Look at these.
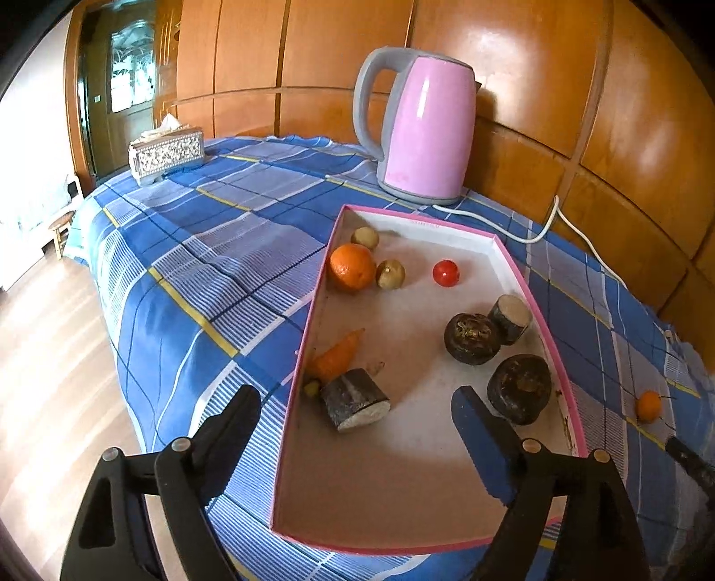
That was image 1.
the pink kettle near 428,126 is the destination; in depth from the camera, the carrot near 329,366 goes farther
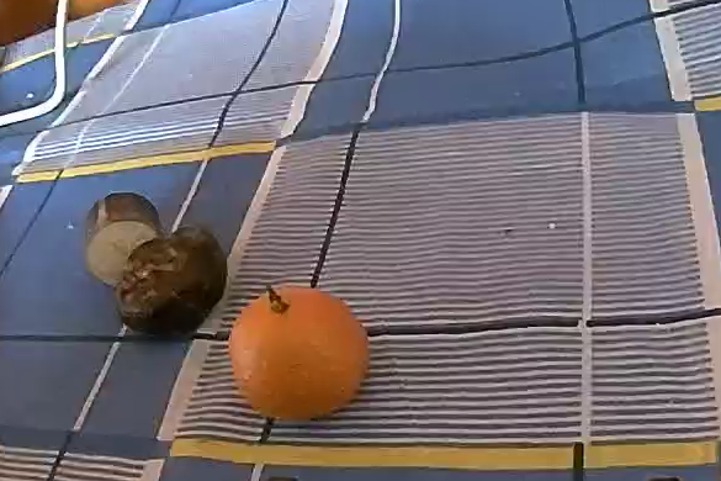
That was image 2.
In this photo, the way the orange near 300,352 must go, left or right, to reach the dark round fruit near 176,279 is left.
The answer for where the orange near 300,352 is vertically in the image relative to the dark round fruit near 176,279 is down.
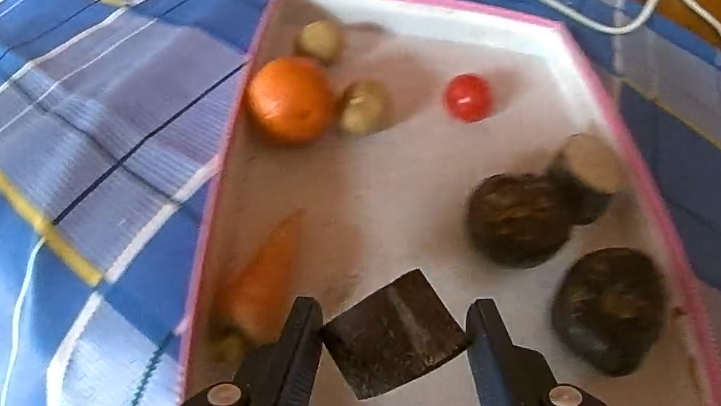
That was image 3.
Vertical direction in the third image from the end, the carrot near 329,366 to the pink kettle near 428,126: up.
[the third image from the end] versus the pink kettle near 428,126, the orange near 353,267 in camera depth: closer
